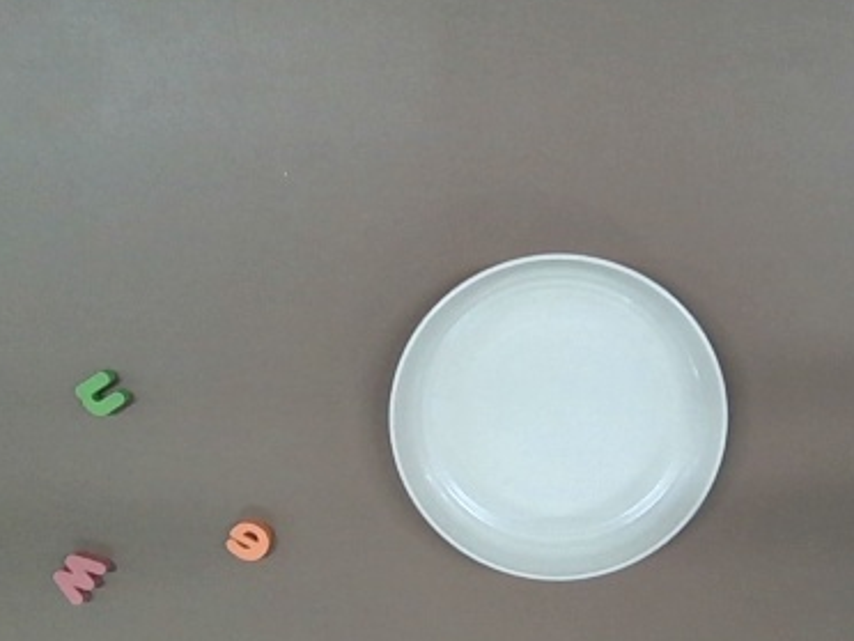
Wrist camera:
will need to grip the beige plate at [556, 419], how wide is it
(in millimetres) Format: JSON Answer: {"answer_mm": 200}
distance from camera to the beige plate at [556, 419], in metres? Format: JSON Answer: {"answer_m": 0.543}
